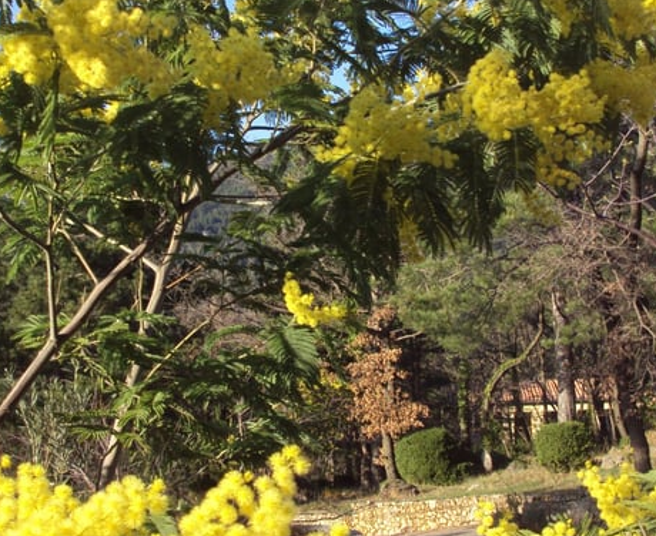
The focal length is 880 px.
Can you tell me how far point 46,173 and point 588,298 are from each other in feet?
50.8

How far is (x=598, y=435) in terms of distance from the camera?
27.7m

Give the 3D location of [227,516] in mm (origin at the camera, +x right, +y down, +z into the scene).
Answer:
(-181, 448, 1606)

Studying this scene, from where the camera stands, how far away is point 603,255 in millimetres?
14460

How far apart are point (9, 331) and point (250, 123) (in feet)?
55.5

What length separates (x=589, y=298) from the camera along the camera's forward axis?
56.6ft

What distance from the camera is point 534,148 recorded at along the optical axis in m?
2.81

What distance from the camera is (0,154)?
2822 mm

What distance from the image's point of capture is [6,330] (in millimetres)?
18894

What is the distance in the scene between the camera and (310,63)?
3.46m

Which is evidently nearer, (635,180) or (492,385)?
(635,180)

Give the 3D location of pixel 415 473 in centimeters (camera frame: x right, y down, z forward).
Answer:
(248, 583, 2533)

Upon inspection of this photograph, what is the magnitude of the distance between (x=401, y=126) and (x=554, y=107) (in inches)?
18.9

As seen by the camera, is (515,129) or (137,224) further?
(137,224)

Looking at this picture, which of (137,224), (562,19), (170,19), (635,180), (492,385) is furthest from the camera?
(492,385)

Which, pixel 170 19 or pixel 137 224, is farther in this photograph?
pixel 137 224

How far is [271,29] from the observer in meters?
3.42

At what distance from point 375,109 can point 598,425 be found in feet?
89.1

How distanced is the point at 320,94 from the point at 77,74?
1033mm

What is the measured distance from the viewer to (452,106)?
2946 millimetres

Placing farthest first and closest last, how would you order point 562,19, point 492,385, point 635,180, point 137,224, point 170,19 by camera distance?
1. point 492,385
2. point 635,180
3. point 137,224
4. point 562,19
5. point 170,19

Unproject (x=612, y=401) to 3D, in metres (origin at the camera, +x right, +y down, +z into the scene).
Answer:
(7.05, 3.30, 22.19)

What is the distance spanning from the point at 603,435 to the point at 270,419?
84.9 feet
